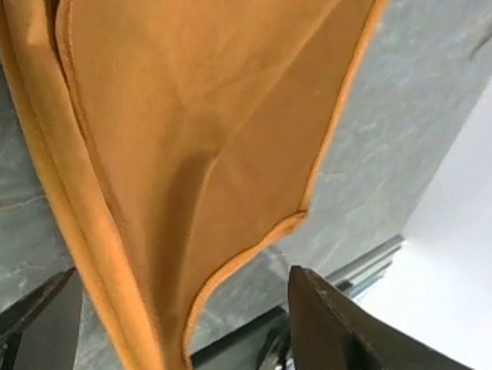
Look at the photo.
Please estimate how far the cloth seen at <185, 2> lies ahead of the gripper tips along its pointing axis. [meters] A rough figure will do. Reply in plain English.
To be level with the cloth seen at <185, 2>, the gripper must still advance 0.10 m.
